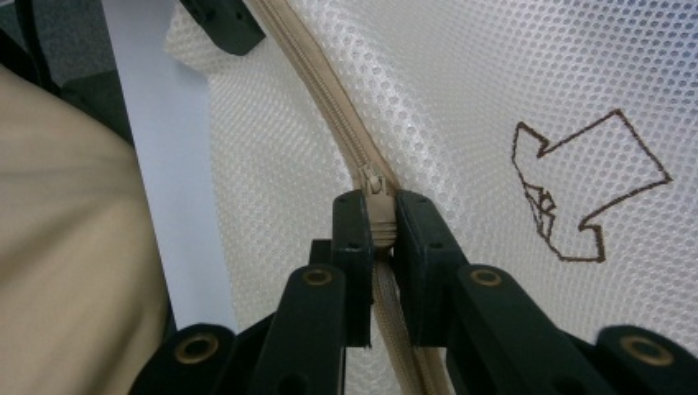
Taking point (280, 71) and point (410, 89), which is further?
point (280, 71)

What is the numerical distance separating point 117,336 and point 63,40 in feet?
3.479

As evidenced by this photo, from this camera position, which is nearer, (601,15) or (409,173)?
(409,173)

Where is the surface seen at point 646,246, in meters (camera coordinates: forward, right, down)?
(0.140, 0.118, 0.019)

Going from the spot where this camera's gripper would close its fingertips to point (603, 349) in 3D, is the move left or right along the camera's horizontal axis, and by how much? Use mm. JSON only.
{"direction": "right", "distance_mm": 32}

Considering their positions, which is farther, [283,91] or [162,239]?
[162,239]

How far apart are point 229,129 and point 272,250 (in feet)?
0.197

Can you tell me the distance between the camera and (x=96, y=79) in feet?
0.937

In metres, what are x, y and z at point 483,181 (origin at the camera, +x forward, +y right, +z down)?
(0.139, 0.053, -0.006)

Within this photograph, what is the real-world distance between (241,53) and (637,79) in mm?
164

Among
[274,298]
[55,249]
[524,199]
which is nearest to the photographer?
[274,298]

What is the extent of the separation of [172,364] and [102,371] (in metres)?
0.200

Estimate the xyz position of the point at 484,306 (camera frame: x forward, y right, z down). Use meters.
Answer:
(0.062, 0.024, 0.019)

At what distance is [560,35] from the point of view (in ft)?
0.517

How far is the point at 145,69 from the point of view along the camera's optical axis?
0.625ft

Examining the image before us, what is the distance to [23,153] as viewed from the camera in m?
0.222

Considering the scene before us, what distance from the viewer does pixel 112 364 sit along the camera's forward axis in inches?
8.08

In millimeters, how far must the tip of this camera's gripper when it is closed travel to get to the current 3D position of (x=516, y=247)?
62

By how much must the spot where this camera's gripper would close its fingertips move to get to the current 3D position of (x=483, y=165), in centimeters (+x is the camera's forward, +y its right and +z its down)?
(3.3, 4.6, -2.2)

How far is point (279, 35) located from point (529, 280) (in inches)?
4.99

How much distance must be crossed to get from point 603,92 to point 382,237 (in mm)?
127

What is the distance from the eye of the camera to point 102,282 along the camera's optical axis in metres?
0.212

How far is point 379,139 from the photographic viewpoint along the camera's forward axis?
10.0 centimetres

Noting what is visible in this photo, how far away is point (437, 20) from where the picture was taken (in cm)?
17.0

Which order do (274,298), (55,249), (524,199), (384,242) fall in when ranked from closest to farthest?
(384,242) → (274,298) → (524,199) → (55,249)

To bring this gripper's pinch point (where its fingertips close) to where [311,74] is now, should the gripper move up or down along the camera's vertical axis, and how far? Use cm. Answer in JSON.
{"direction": "up", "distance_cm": 4.4}

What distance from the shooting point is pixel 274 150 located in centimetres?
13.1
